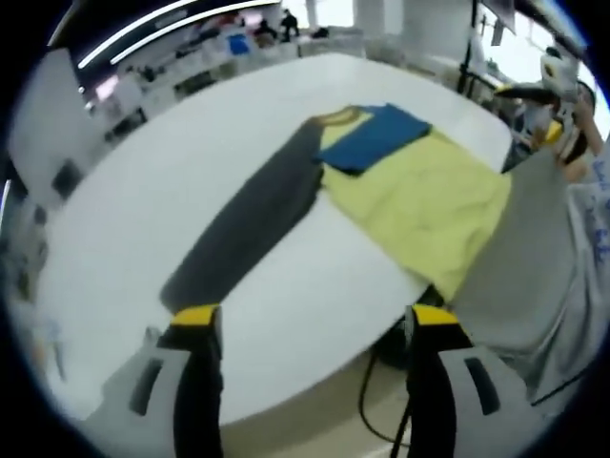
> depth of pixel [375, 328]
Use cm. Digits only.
19
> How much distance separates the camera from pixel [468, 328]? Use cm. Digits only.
17
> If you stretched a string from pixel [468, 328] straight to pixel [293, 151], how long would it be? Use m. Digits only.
0.40
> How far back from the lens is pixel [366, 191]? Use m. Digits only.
0.30
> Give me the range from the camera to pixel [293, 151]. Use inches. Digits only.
14
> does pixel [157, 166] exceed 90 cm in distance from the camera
no
